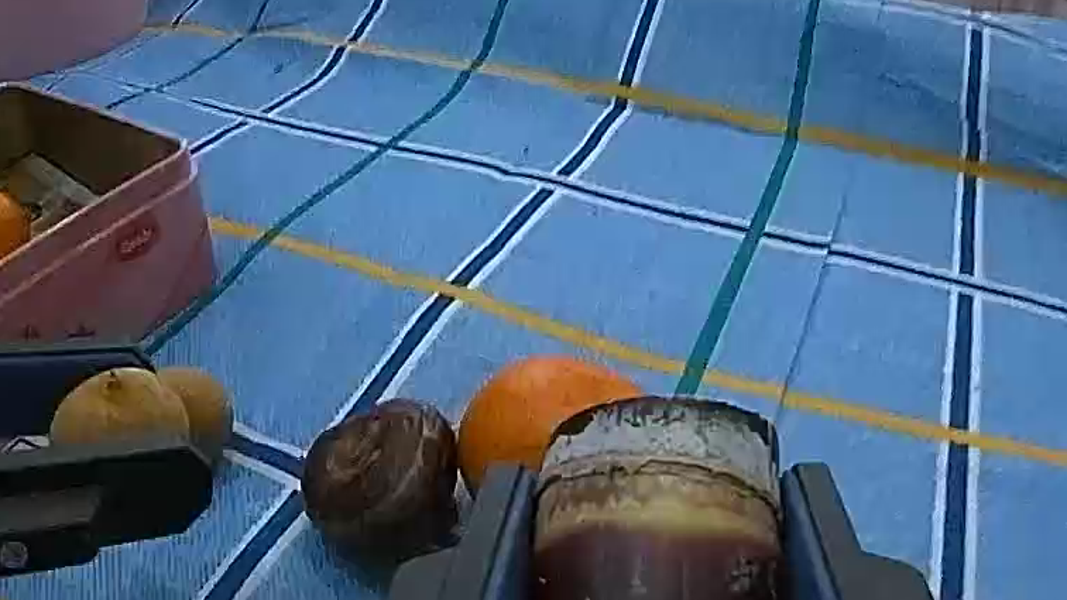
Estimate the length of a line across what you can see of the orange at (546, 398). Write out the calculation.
Real size: about 3.6 cm
Edges: (460, 460), (595, 364)
Apparent size = sqrt((595 - 460)^2 + (460 - 364)^2) = 166 px
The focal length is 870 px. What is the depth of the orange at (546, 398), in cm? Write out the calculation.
Depth = focal length * real size / apparent size = 870 * 3.6 / 166 = 18.9 cm
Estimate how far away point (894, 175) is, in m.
0.339
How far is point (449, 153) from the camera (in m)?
0.341
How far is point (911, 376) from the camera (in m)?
0.241
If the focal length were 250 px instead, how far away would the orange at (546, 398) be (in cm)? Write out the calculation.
Depth = focal length * real size / apparent size = 250 * 3.6 / 166 = 5.4 cm
